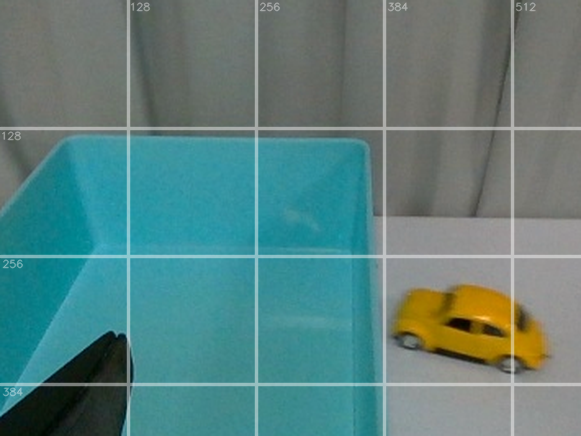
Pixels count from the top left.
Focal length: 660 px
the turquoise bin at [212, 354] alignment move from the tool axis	8.6 cm to the left, 24.7 cm down
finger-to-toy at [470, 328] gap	36.2 cm
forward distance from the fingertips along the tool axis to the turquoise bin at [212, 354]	25.8 cm
